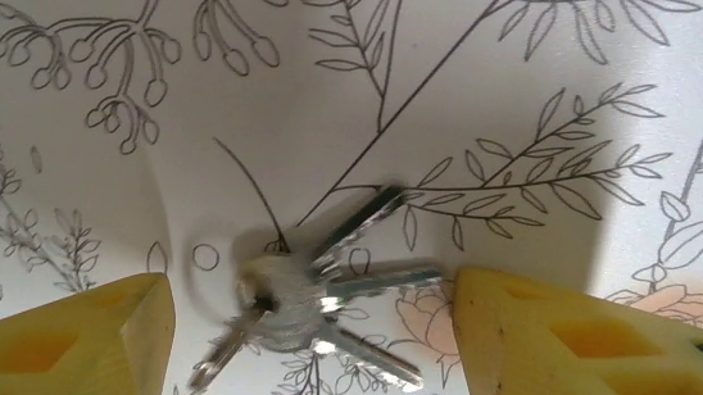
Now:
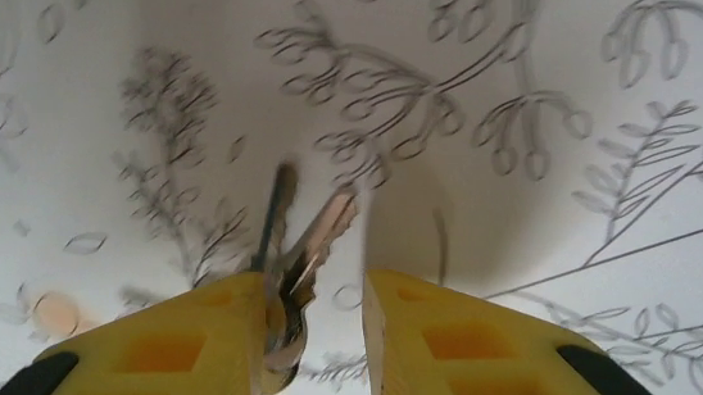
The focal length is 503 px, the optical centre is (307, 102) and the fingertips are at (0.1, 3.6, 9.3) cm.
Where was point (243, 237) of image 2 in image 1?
[91, 237]
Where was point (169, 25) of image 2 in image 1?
out of view
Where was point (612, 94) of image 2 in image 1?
out of view
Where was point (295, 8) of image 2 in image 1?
out of view
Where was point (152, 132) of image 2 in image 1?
out of view
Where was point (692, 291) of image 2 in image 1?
[495, 113]
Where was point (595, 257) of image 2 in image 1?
[382, 118]
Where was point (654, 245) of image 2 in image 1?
[426, 80]
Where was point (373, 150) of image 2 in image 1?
[131, 107]
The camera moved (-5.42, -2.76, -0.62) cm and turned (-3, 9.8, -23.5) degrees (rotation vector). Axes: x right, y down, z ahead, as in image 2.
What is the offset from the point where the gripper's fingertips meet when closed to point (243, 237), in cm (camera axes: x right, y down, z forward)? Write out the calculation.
Match in image 1: (91, 237)
Lens distortion: small
Without the rotation = (91, 237) rotated by (3, -9.8, 23.5) degrees = (-51, 98)
Disparity in x = -51 - 243 = -294 px
Pixels from centre = -51 - 307 = -358 px
Depth = (focal length * move right - pixels from centre * move ahead) / disparity = (503 * (-5.42) - (-358) * (-0.62)) / (-294) = (-2726.26 - 221.96) / (-294) = -2948.22 / (-294) = 10.0 cm
Right of the camera = (x - centre x) * depth / focal length = (243 - 307) * 10.0 / 503 = -1.3 cm
Down from the camera = (y - centre y) * depth / focal length = (237 - 102) * 10.0 / 503 = 2.7 cm
Offset = (right, down, depth) - fingertips = (-1.3, 2.7, 10.0) - (0.1, 3.6, 9.3) = (-1.4, -0.9, 0.7) cm
Between the fingers? maybe
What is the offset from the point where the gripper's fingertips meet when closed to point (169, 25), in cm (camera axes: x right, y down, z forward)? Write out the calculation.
Match in image 1: out of view, so can't triangulate
Depth by eye ~ 8.6 cm
Right of the camera = (x - centre x) * depth / focal length = (169 - 307) * 8.6 / 503 = -2.4 cm
Down from the camera = (y - centre y) * depth / focal length = (25 - 102) * 8.6 / 503 = -1.3 cm
Offset = (right, down, depth) - fingertips = (-2.4, -1.3, 8.6) - (0.1, 3.6, 9.3) = (-2.5, -4.9, -0.7) cm
Between the fingers? no
